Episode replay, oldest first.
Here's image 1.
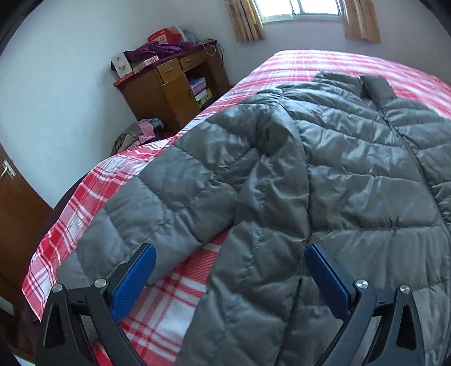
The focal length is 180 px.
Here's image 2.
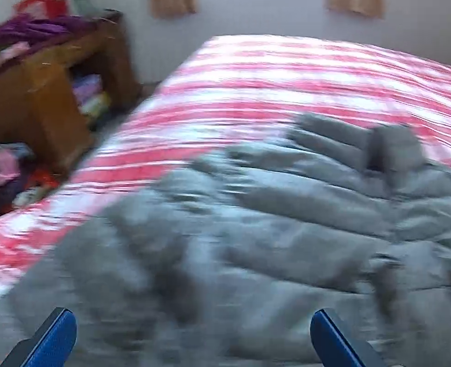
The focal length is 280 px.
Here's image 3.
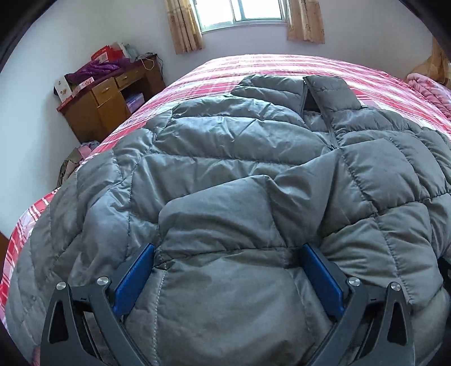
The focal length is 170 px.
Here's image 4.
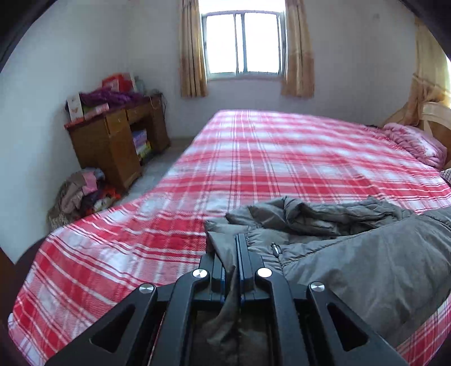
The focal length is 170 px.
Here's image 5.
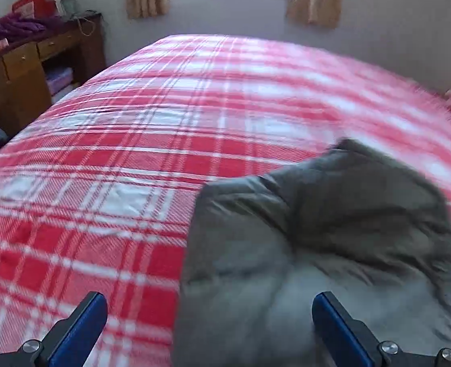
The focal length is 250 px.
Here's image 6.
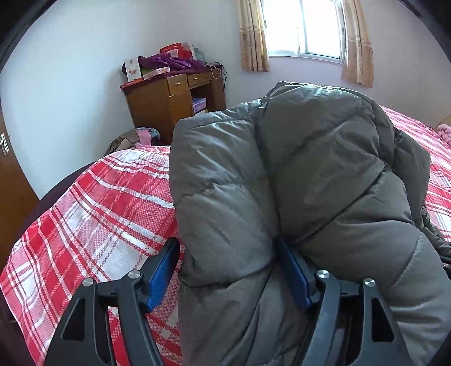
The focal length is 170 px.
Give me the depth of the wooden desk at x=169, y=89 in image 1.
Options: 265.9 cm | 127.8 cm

127.8 cm

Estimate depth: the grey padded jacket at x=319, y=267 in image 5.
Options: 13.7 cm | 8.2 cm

13.7 cm

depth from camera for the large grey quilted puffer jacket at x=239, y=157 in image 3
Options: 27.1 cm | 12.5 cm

12.5 cm

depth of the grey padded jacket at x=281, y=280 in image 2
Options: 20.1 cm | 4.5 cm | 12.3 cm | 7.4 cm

20.1 cm

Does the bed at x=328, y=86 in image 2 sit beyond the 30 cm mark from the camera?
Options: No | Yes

Yes

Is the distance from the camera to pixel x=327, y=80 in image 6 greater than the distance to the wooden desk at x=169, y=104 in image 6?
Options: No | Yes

Yes

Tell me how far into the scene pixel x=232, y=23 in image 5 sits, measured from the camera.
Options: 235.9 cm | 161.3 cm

161.3 cm

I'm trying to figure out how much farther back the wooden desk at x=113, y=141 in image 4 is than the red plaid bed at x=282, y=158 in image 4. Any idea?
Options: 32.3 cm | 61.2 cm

61.2 cm

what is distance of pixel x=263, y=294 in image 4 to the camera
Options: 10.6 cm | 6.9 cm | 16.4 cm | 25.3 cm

6.9 cm

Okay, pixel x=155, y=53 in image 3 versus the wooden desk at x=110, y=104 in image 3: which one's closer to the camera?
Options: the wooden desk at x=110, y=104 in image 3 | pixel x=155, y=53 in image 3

the wooden desk at x=110, y=104 in image 3

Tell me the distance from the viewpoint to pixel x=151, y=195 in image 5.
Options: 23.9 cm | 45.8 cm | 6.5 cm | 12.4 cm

23.9 cm

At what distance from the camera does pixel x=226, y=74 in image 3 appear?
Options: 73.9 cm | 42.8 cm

42.8 cm

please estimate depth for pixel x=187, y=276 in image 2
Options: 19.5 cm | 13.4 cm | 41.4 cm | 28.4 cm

19.5 cm

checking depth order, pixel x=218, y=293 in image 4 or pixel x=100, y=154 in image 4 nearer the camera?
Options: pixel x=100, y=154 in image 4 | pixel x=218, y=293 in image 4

pixel x=218, y=293 in image 4

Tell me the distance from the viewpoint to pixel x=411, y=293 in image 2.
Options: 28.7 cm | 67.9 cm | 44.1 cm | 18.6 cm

18.6 cm

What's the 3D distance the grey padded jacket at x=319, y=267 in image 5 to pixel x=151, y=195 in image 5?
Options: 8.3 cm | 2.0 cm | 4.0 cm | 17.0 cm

17.0 cm

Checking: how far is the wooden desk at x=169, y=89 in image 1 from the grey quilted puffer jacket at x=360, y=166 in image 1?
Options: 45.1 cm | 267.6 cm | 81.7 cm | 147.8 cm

147.8 cm

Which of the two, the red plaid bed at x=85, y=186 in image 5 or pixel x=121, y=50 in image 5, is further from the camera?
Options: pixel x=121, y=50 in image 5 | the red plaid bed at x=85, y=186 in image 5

pixel x=121, y=50 in image 5

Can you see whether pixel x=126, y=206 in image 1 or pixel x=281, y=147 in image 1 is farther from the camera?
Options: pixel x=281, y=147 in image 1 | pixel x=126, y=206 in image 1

pixel x=126, y=206 in image 1

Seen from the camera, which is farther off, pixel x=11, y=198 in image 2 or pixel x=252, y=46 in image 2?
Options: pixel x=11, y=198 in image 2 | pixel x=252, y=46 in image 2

pixel x=11, y=198 in image 2

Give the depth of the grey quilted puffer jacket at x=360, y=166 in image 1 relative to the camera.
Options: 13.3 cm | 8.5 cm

13.3 cm

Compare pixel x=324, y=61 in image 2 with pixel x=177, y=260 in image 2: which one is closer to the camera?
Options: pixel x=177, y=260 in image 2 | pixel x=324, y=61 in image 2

pixel x=177, y=260 in image 2

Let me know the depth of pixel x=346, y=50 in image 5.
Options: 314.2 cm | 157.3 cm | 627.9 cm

157.3 cm

